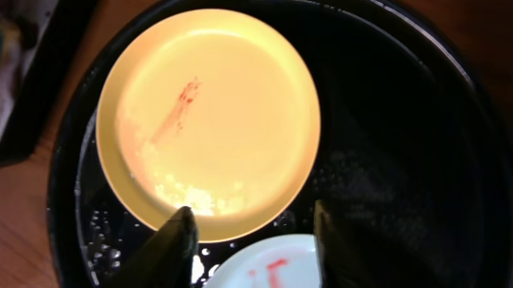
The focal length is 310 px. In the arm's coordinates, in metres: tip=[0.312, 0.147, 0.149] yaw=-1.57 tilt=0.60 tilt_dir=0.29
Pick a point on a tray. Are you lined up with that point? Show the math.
Tray: at (420, 135)
Where the gripper would land, going straight down: (283, 187)
Error right in the image ≈ 0.100 m
Error up in the image ≈ 0.039 m
Image right, in the arm's axes = (cos(yaw), sin(yaw)) = (cos(-1.57), sin(-1.57)) = (0.001, -1.000)
Image up, in the arm's axes = (-sin(yaw), cos(yaw)) = (1.000, 0.001)
Move = error right · image right + error up · image up = 0.100 · (0.001, -1.000) + 0.039 · (1.000, 0.001) = (0.039, -0.100) m
New position = tip + move = (0.312, 0.147) + (0.039, -0.100) = (0.351, 0.047) m
Length of the move = √(0.039² + (-0.100)²) = 0.107 m
Lined up (within 0.02 m)? 0.107 ≥ 0.02, so no
